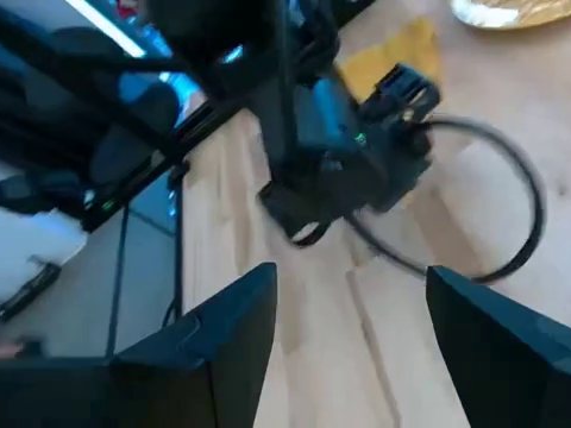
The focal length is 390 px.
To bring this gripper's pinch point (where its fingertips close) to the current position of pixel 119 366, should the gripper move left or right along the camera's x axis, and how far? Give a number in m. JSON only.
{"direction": "left", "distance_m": 0.035}

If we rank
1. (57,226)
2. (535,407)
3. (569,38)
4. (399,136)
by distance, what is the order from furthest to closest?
1. (57,226)
2. (569,38)
3. (399,136)
4. (535,407)

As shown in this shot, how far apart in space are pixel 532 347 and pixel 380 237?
0.315 meters

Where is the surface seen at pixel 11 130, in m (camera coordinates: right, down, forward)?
(-1.554, -0.478, 2.321)

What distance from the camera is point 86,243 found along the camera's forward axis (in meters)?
2.874

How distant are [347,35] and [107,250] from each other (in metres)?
2.416

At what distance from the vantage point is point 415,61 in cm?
44.1

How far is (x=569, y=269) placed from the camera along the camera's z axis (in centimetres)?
25.6

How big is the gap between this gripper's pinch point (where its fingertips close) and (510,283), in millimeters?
228

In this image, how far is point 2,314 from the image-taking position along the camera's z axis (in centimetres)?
290.3

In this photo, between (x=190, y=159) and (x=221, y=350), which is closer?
(x=221, y=350)

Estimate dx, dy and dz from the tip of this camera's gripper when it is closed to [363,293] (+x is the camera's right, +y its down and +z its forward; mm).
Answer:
(53, 55, 246)

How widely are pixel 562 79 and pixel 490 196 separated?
129mm

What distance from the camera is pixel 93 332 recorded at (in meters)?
2.219

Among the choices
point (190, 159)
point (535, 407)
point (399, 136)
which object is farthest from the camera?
point (190, 159)

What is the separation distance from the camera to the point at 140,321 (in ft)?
6.522

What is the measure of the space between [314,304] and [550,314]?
20.3cm

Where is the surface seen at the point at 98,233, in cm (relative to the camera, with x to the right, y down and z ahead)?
(-129.7, 13.7, 279.8)

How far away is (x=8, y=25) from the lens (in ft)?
1.714

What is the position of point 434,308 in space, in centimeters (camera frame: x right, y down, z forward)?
(3.8, 2.4, 9.5)

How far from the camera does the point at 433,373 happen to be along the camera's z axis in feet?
0.928

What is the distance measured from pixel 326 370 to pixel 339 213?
0.587ft

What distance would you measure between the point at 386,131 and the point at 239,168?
1.097 ft

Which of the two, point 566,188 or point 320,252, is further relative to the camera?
point 320,252

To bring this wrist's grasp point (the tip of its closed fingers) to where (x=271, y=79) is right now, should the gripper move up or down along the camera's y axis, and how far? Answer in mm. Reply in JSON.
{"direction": "up", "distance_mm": 93}

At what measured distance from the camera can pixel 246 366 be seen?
0.247 ft

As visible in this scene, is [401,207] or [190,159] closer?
[401,207]
